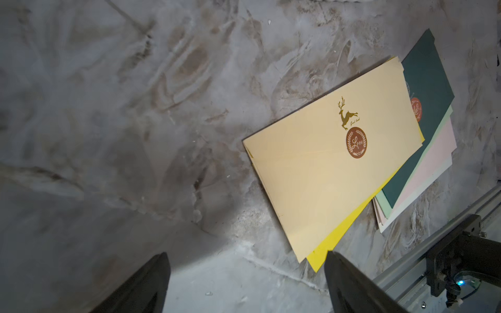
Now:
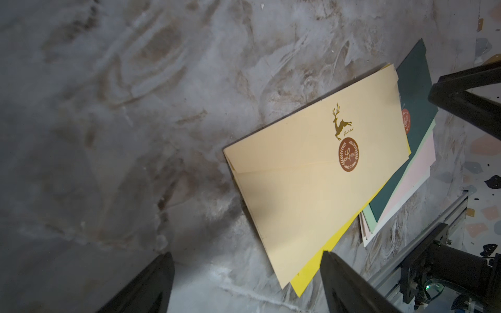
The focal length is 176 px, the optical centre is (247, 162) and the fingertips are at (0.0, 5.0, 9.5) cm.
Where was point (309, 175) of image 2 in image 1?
[319, 162]
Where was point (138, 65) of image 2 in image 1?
[177, 79]
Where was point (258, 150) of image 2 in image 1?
[272, 141]
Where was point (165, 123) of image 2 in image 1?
[197, 121]
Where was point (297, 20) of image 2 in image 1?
[300, 29]
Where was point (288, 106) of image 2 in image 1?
[296, 102]
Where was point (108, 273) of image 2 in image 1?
[160, 237]
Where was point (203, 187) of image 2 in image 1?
[228, 172]
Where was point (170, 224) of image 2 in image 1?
[203, 201]
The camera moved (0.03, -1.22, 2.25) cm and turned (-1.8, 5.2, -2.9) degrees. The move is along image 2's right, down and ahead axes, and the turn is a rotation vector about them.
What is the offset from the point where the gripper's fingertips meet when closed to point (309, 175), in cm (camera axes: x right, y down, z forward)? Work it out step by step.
In image 1: (319, 162)
Lens distortion: small
Without the rotation = (319, 162) rotated by (1.8, -5.2, 2.9) degrees = (301, 160)
Disparity in y = 160 - 175 = -15 px
Pixels from centre = 160 - 162 = -2 px
Depth = (focal length * move down - pixels from centre * move ahead) / disparity = (176 * (-1.22) - (-2) * 2.25) / (-15) = (-214.72 - (-4.5)) / (-15) = -210.22 / (-15) = 14.0 cm
Right of the camera = (x - centre x) * depth / focal length = (309 - 247) * 14.0 / 176 = 4.9 cm
Down from the camera = (y - centre y) * depth / focal length = (175 - 162) * 14.0 / 176 = 1.0 cm
Offset = (right, down, depth) - fingertips = (4.9, 1.0, 14.0) - (0.0, 5.0, 9.5) = (4.9, -4.0, 4.5) cm
Between the fingers? no
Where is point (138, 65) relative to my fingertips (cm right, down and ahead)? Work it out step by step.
In image 1: (177, 79)
Lens distortion: small
Without the rotation = (177, 79) rotated by (1.8, -5.2, 2.9) degrees = (161, 64)
Disparity in x = 161 - 138 = 23 px
Pixels from centre = 161 - 247 = -86 px
Depth = (focal length * move right - pixels from centre * move ahead) / disparity = (176 * 0.03 - (-86) * 2.25) / 23 = (5.28 - (-193.5)) / 23 = 198.78 / 23 = 8.6 cm
Right of the camera: about -5.4 cm
Down from the camera: about -4.5 cm
Offset = (right, down, depth) - fingertips = (-5.4, -4.5, 8.6) - (0.0, 5.0, 9.5) = (-5.4, -9.5, -0.9) cm
Between the fingers? no
